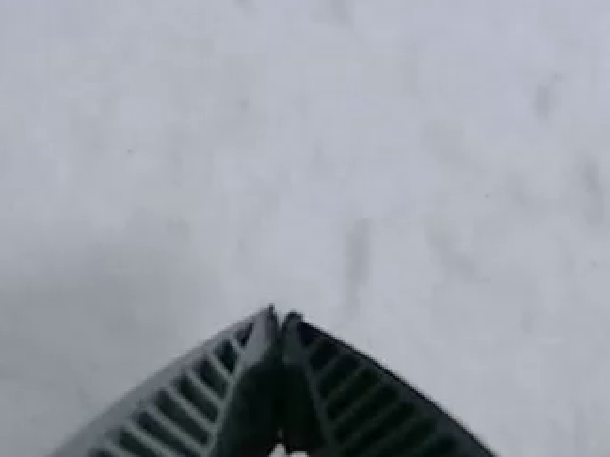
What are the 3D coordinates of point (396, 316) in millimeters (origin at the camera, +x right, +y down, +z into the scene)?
(16, 16, 151)

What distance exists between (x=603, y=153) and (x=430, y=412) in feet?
0.25

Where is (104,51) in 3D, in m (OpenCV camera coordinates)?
(-0.036, -0.032, 0.153)

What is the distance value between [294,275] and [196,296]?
1.7 cm

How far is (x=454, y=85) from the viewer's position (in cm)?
15.8

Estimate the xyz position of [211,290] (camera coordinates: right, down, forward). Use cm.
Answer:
(-1.6, 1.1, 14.9)

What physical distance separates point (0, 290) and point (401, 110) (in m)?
0.08

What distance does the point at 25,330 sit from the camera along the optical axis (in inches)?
5.72

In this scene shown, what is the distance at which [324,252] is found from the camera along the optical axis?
0.15 meters

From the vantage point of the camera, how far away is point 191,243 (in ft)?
0.49

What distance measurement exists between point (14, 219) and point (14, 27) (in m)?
0.04

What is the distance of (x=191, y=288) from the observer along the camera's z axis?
149mm

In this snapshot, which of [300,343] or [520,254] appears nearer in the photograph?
[300,343]

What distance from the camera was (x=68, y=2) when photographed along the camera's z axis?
0.503 ft

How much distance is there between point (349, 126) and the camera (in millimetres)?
155

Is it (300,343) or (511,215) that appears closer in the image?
(300,343)

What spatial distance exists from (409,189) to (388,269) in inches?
0.60

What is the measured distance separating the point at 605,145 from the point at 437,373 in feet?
0.18

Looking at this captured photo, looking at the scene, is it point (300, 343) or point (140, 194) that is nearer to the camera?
point (300, 343)

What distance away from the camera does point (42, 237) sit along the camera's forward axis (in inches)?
5.81

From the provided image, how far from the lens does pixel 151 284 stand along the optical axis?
5.83 inches
